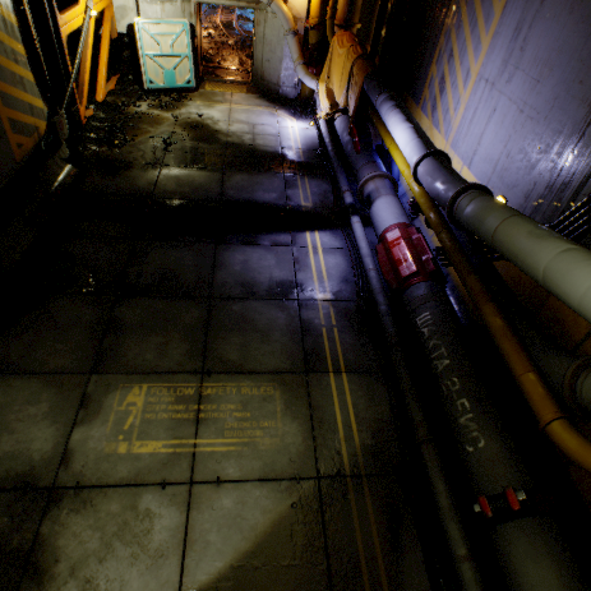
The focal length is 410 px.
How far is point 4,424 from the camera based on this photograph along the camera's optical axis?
201 inches

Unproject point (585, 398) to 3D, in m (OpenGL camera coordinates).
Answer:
(2.76, -0.97, -3.92)

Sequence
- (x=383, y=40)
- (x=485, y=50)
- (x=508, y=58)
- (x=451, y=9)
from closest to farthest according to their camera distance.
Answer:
(x=508, y=58)
(x=485, y=50)
(x=451, y=9)
(x=383, y=40)

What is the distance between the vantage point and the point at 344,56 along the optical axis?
1110 centimetres

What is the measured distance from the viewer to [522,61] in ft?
19.1

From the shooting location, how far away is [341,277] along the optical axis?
304 inches

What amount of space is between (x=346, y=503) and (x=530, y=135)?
5.49 metres

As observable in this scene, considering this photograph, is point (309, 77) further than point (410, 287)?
Yes

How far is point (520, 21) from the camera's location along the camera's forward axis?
19.2ft

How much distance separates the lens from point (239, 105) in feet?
43.4

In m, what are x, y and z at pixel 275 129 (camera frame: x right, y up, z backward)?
(-0.62, 5.08, -12.18)

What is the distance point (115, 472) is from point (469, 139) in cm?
751

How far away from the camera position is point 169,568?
4.29m

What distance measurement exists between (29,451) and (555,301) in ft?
21.9

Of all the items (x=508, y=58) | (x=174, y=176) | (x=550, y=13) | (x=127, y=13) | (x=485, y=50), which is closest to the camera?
(x=550, y=13)

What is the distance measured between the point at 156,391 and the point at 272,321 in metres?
2.08

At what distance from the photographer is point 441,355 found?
19.0 feet

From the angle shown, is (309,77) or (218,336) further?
(309,77)

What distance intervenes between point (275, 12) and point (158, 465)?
13050 millimetres

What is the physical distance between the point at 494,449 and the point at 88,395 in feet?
16.7

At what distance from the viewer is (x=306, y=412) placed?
223 inches

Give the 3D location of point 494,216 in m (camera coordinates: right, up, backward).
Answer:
(2.28, 0.91, -4.60)
